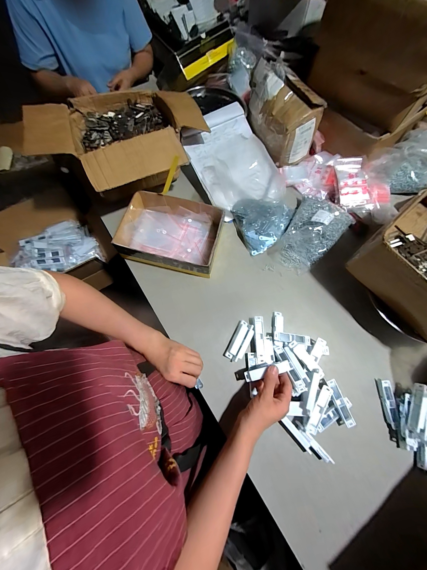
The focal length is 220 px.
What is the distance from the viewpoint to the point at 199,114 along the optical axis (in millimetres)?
575

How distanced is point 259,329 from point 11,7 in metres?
1.185

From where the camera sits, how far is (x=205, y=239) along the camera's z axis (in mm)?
607

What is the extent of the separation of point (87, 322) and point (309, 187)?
0.701 m

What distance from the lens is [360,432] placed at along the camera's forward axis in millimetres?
459

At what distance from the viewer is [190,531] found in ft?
1.017

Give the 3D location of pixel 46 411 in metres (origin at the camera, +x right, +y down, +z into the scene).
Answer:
(-0.143, 0.108, 0.186)

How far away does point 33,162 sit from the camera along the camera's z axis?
3.205 feet

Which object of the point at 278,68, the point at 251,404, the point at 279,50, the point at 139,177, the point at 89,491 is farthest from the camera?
the point at 279,50

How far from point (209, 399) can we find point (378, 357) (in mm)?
415

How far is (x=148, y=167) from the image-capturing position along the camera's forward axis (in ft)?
1.665

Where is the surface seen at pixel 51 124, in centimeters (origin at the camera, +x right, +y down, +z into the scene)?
(-38.6, -38.2, 51.7)

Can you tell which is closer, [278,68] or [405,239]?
[405,239]

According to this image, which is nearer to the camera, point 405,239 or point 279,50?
point 405,239

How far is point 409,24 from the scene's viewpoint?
0.414 metres

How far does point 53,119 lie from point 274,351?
30.06 inches

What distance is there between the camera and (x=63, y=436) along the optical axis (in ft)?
0.596

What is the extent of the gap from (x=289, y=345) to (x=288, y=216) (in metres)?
0.356

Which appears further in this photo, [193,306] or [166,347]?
[193,306]

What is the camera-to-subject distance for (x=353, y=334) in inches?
21.33

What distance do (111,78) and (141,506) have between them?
1.229 metres

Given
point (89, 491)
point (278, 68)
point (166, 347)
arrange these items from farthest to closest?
point (278, 68)
point (166, 347)
point (89, 491)

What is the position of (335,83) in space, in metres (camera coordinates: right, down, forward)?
(0.334, -0.548, 0.591)
